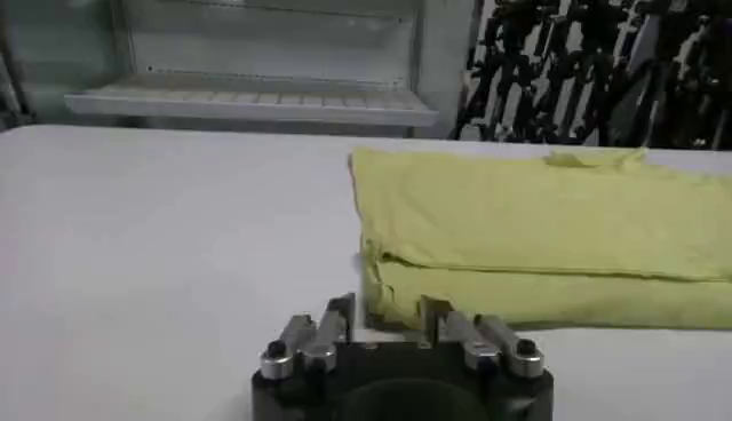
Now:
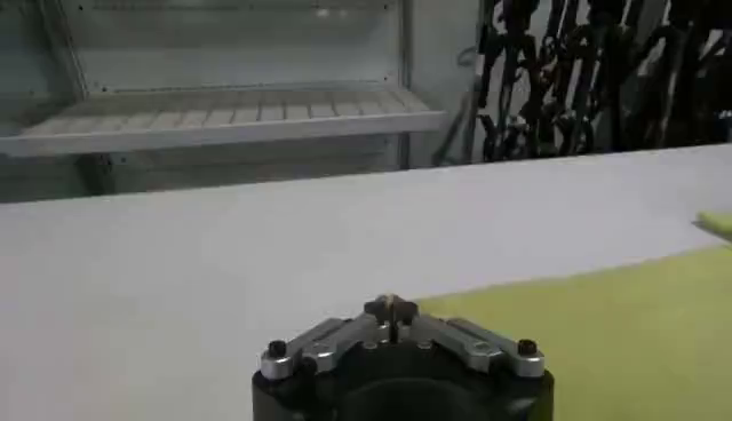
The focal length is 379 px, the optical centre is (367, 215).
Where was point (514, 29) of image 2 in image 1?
[510, 48]
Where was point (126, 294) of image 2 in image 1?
[175, 176]
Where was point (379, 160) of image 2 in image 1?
hidden
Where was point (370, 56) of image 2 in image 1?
[383, 61]
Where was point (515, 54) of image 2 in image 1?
[510, 70]
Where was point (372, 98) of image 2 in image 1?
[380, 97]
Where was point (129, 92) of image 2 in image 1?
[171, 72]
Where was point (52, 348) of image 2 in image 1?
[131, 193]
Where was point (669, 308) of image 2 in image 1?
[532, 218]
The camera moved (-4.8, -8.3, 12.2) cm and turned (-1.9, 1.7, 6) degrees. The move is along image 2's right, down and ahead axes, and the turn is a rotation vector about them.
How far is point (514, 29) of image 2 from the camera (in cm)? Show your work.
In image 1: (510, 48)
Lens distortion: small
With the camera's turn undone = (510, 48) rotated by (1.9, -1.7, -6) degrees = (481, 21)
Shift in x = 481 − 514 = -33 px
Pixels from centre = 481 − 367 = 114 px
Depth = (focal length × move right − pixels from centre × move ahead) / shift = (379 × (-4.8) − 114 × 12.2) / (-33) = (-1819.2 − 1390.8) / (-33) = -3210 / (-33) = 97.3 cm
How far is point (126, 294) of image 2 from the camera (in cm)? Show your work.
In image 1: (175, 176)
Lens distortion: small
With the camera's turn undone = (175, 176) rotated by (1.9, -1.7, -6) degrees = (156, 184)
Shift in y = 184 − 294 = -110 px
Pixels from centre = 184 − 215 = -31 px
Depth = (focal length × move down − pixels from centre × move ahead) / shift = (379 × (-8.3) − (-31) × 12.2) / (-110) = (-3145.7 − (-378.2)) / (-110) = -2767.5 / (-110) = 25.2 cm
